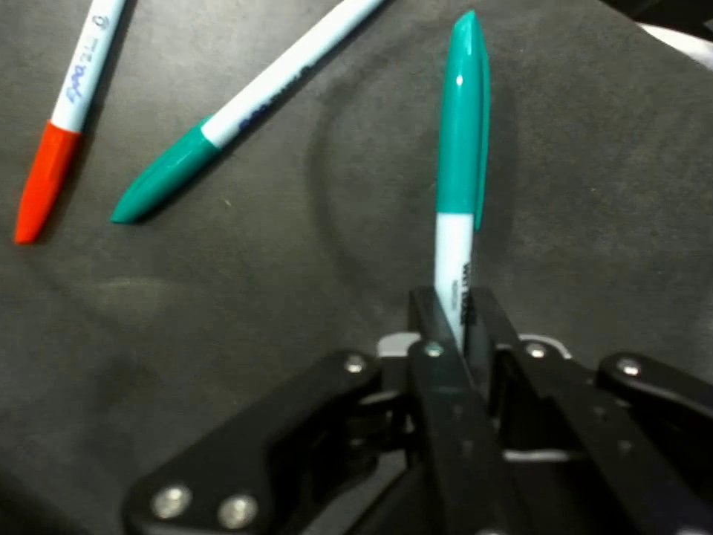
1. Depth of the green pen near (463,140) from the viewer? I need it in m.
Somewhere near 0.157 meters.
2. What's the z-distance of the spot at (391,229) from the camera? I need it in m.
Roughly 0.212 meters.
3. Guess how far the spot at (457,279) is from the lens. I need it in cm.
I'd estimate 16.1 centimeters.
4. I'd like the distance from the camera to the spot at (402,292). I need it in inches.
It's about 8.5 inches away.
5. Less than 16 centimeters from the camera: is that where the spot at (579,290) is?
no
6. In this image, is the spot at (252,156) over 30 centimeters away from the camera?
no
